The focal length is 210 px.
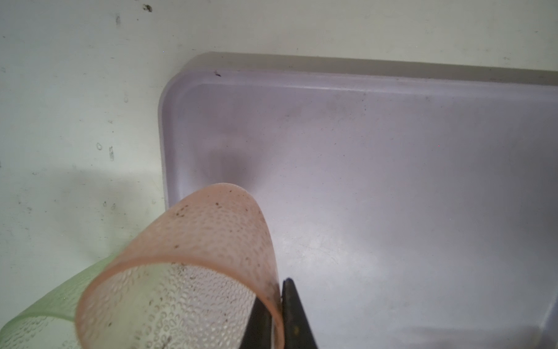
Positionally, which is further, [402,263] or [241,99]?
[402,263]

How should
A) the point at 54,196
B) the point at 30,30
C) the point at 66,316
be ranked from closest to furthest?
the point at 66,316 < the point at 30,30 < the point at 54,196

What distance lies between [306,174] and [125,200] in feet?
0.518

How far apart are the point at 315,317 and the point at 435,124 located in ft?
0.646

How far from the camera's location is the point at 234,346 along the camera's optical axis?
9.7 cm

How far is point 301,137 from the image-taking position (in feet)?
0.543

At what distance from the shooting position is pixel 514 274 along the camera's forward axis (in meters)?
0.202

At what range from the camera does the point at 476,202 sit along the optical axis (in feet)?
0.599

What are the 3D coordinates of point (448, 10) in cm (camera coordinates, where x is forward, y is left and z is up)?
(14.8, -12.1, 10.9)

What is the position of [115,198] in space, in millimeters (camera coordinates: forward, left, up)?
(179, 143, -19)

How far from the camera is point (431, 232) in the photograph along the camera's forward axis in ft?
0.621

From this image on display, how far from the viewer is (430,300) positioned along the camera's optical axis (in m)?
0.208

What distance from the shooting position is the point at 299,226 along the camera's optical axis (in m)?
0.185

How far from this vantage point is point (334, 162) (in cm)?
17.1

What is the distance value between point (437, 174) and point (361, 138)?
0.072 meters

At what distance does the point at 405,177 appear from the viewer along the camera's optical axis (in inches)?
6.91

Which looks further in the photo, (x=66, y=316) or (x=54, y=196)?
(x=54, y=196)

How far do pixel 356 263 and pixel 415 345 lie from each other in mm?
117

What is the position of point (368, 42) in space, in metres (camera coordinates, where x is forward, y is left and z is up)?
(0.152, -0.066, 0.090)

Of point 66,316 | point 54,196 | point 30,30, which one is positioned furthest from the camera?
point 54,196

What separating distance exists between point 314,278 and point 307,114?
0.141m

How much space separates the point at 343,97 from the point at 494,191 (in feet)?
0.499
